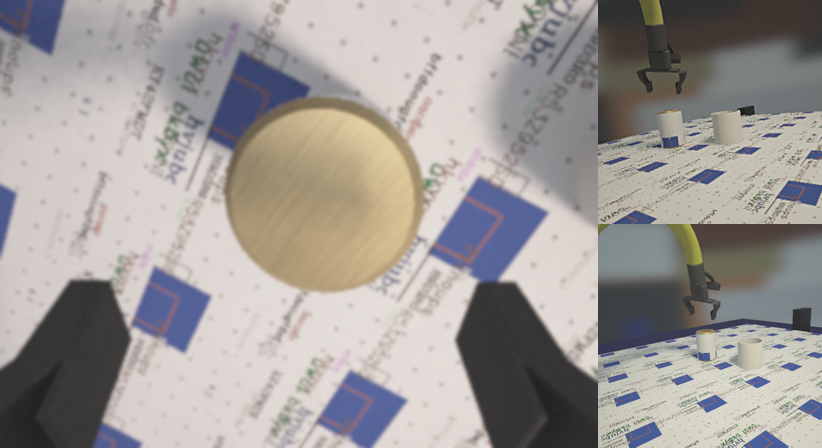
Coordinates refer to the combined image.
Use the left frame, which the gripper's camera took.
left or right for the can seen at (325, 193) right
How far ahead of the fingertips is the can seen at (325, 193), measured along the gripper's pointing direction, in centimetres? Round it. 6
